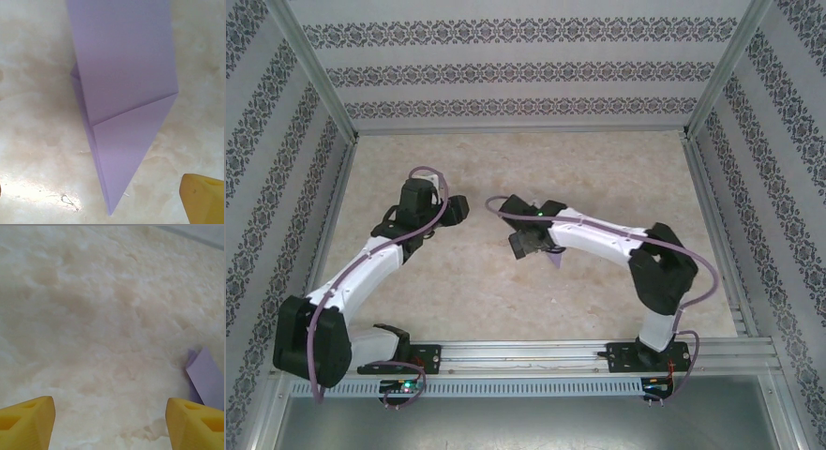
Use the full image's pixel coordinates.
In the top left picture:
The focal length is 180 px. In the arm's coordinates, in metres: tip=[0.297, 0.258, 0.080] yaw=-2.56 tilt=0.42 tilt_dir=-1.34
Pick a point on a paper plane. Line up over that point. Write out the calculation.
Paper plane: pixel (127, 70)
Going straight down, the gripper lands at: (77, 148)
Gap right in the picture ≈ 0.046 m
Gap up in the picture ≈ 0.072 m
Picture right, in the arm's axes = (cos(yaw), sin(yaw)) = (cos(-2.56), sin(-2.56)) = (-0.836, -0.549)
Picture up, in the arm's axes = (-sin(yaw), cos(yaw)) = (0.549, -0.836)
Move = gap right × picture right + gap up × picture up = 0.046 × (-0.836, -0.549) + 0.072 × (0.549, -0.836) = (0.001, -0.085) m
New position = tip + move = (0.297, 0.258) + (0.001, -0.085) = (0.298, 0.173) m
Length of the move = √(0.001² + (-0.085)²) = 0.085 m
Lined up before the move (within 0.02 m)? 0.085 ≥ 0.02, so no
